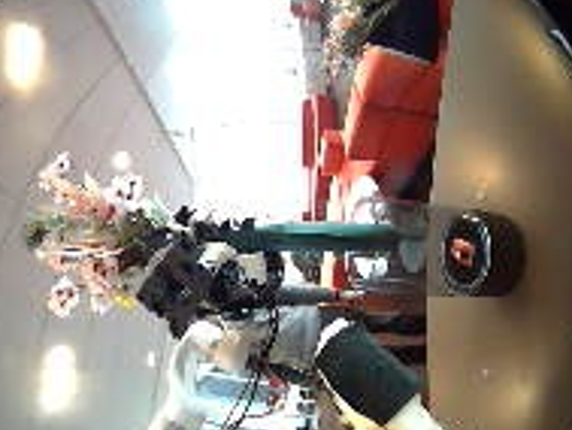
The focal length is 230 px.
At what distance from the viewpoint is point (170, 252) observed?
0.203 m

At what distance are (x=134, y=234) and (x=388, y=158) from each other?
1753mm

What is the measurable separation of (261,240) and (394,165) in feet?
5.622

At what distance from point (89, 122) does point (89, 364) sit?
8.998 ft

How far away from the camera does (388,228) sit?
0.276 m

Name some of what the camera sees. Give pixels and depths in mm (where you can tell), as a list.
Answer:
- bouquet [101, 228]
- dark vase [473, 252]
- wrapped stem [313, 234]: 275 mm

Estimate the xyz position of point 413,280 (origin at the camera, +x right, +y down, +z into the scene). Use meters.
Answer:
(0.162, 0.071, 0.272)

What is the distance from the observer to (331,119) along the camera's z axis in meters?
4.311

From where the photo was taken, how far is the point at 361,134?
1536mm

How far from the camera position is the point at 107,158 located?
7.408 feet

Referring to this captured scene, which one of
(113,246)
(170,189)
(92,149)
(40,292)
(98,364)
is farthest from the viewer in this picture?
(170,189)

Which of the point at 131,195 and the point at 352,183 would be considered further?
the point at 352,183

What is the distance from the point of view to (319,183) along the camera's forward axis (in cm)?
431.4

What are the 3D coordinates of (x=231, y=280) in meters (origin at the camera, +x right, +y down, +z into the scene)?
(-0.063, 0.077, 0.261)

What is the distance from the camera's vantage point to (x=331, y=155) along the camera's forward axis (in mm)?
2481

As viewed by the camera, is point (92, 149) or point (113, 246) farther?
point (92, 149)

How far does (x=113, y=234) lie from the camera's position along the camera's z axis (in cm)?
25.5

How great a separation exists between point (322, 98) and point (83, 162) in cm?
399.8
